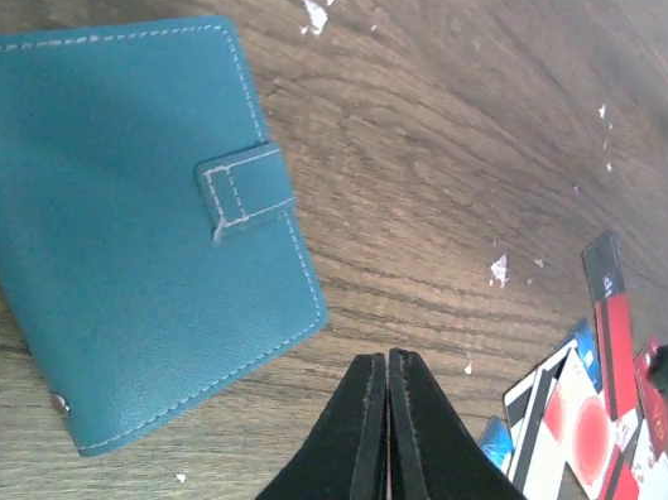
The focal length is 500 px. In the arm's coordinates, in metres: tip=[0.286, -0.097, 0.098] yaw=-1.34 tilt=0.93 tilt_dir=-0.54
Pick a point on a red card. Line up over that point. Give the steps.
Red card: pixel (659, 417)
Going straight down, the gripper lands at: (234, 351)
Gap right in the image ≈ 0.387 m
Gap up in the image ≈ -0.089 m
Image right, in the arm's axes = (cos(yaw), sin(yaw)) = (cos(-1.34), sin(-1.34)) = (0.229, -0.973)
Image up, in the arm's axes = (-sin(yaw), cos(yaw)) = (0.973, 0.229)
Move = gap right × image right + gap up × image up = 0.387 × (0.229, -0.973) + (-0.089) × (0.973, 0.229) = (0.002, -0.397) m
New position = tip + move = (0.286, -0.097) + (0.002, -0.397) = (0.288, -0.494) m
Length of the move = √(0.002² + (-0.397)²) = 0.397 m
Lined up already (within 0.02 m)? 0.397 ≥ 0.02, so no
